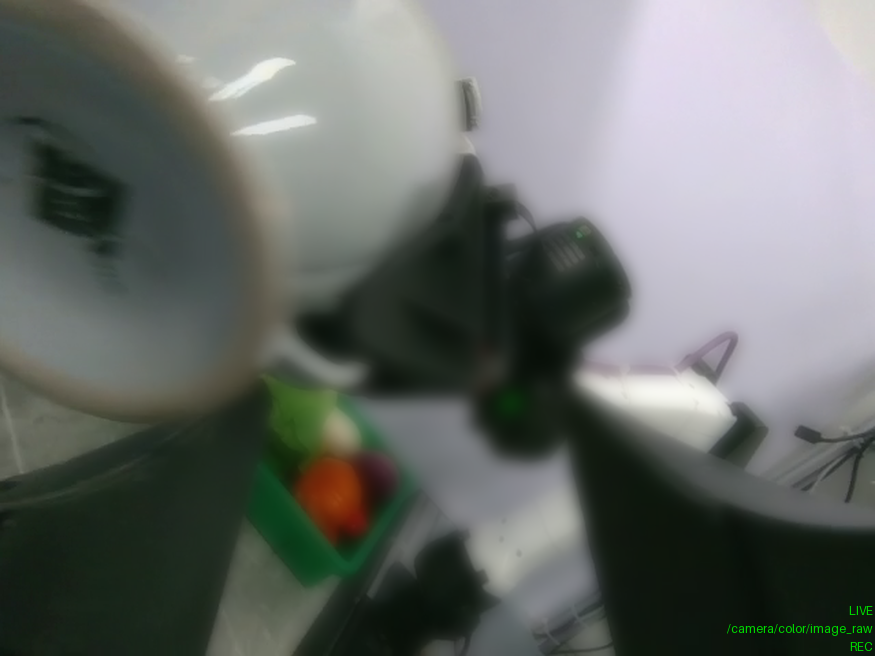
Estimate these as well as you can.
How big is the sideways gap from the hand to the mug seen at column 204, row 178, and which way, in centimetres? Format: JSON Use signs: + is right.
{"right_cm": -2.8}
